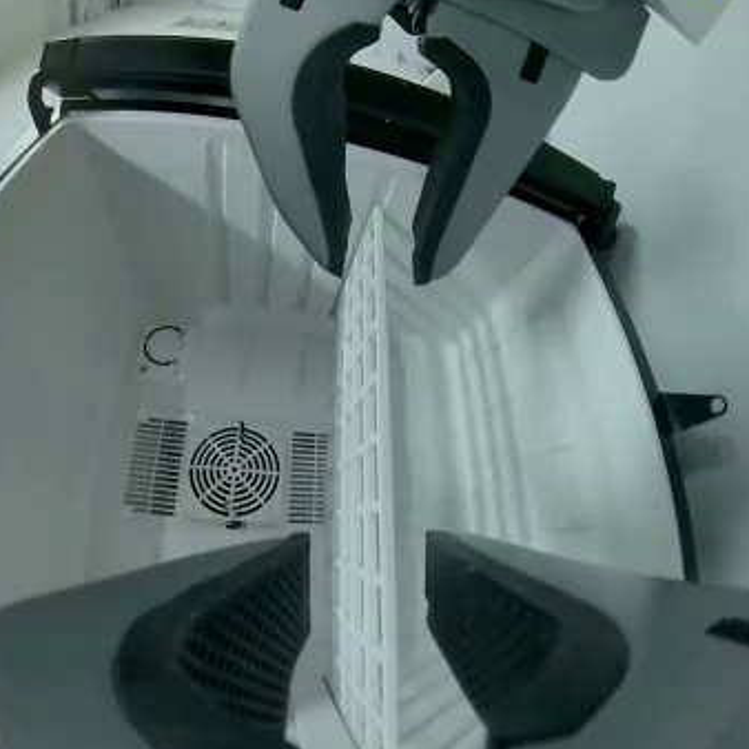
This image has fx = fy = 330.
The camera sees the fan vent at a depth of 30.7 centimeters.
A grasp on the fan vent requires a jaw opening of about 9.0 centimeters.
